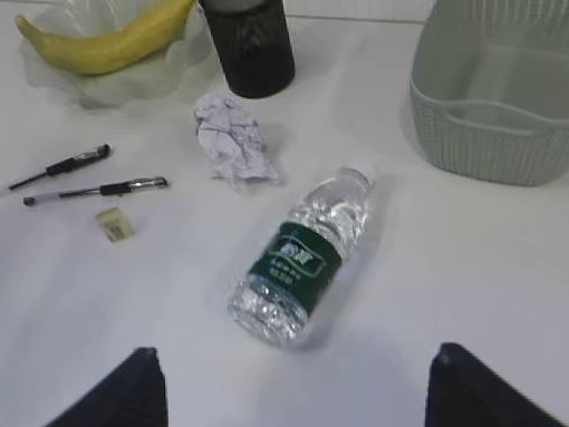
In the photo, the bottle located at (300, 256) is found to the right of the gripper.
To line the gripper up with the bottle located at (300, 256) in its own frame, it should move 1.1 centimetres to the right and 10.6 centimetres down.
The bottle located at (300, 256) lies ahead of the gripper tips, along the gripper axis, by 27.4 centimetres.
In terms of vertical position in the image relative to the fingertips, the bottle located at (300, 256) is further up.
